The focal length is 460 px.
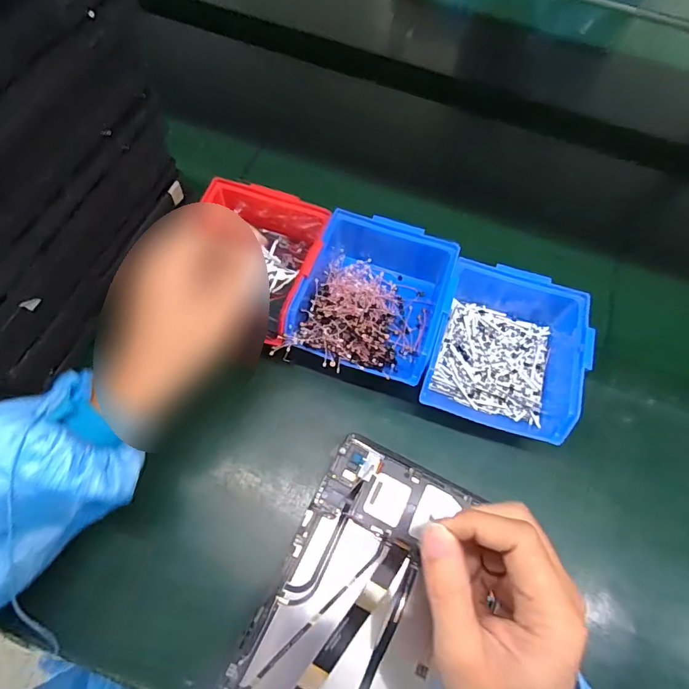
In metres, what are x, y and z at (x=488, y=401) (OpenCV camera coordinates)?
(0.130, 0.052, 0.414)

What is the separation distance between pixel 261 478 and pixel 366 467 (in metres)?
0.09

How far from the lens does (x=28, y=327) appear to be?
0.33 metres

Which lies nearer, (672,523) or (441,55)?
(672,523)

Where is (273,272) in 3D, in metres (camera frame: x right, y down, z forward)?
(-0.068, -0.069, 0.438)

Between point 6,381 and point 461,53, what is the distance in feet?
4.14

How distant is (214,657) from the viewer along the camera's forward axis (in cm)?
33.7

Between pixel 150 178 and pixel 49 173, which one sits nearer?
pixel 49 173

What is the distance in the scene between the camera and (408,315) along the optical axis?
17.60 inches

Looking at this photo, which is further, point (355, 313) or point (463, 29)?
point (463, 29)

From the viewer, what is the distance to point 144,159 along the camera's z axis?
387 mm

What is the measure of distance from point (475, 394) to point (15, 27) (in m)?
0.40

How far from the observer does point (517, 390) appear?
0.42 metres

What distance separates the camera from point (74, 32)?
271 mm

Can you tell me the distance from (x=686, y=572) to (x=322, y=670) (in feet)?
1.01

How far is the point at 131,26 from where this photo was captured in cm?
31.7

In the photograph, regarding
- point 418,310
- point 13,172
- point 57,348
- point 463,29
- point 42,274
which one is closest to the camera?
point 13,172

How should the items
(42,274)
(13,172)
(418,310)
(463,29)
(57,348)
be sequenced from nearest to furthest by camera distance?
(13,172), (42,274), (57,348), (418,310), (463,29)

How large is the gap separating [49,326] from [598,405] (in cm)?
47.6

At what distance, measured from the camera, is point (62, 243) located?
33.3 cm

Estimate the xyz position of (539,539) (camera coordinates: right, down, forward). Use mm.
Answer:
(99, 99, 233)

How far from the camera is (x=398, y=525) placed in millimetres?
354

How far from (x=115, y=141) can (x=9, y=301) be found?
141mm
